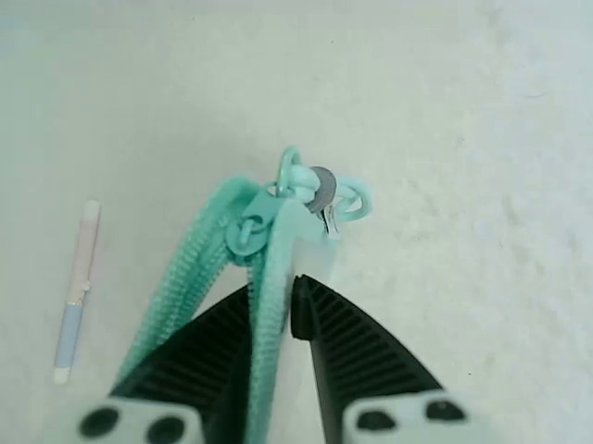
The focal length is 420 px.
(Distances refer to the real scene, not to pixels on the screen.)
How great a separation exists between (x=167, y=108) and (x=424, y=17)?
0.189m

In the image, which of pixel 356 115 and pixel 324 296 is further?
pixel 356 115

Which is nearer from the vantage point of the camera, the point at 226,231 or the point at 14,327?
the point at 226,231

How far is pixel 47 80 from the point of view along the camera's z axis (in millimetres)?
324

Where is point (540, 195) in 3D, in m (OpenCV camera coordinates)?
(0.146, -0.017, 0.260)

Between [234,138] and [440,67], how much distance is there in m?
0.146

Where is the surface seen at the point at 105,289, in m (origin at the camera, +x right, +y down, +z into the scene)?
(-0.147, 0.050, 0.309)

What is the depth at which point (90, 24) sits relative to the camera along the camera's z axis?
0.320m

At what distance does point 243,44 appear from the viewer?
0.298 metres

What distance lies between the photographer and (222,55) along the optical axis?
0.984 feet

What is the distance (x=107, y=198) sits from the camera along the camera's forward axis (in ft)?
1.022

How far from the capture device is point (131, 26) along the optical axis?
0.313 metres

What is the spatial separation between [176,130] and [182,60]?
0.052 metres

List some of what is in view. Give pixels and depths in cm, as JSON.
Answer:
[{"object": "teal pouch", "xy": [206, 254], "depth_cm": 12.9}]

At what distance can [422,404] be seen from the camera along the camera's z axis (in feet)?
0.265

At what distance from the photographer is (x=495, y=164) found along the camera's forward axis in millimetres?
266

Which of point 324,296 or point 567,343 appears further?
point 567,343

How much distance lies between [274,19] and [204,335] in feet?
0.835
